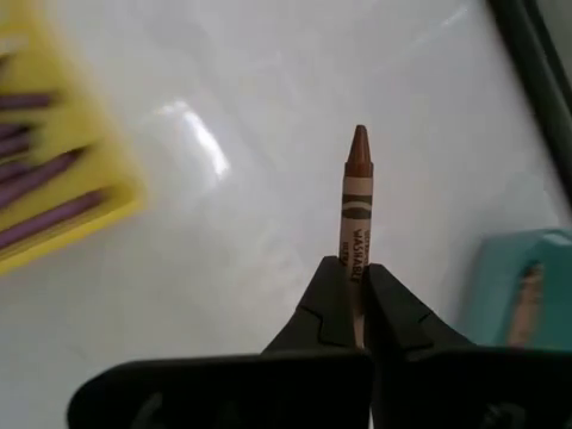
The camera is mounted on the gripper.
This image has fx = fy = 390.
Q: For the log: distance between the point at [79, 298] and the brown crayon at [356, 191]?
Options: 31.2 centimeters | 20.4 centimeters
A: 20.4 centimeters
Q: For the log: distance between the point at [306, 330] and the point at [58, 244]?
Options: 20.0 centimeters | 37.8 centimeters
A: 20.0 centimeters
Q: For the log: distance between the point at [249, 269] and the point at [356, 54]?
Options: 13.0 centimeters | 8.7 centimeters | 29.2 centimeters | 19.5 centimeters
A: 19.5 centimeters
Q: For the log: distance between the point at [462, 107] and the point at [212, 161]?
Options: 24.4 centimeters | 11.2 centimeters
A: 24.4 centimeters
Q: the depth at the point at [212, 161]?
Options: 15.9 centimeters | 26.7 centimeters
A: 26.7 centimeters
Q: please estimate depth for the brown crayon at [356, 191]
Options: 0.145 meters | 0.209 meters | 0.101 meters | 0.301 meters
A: 0.101 meters
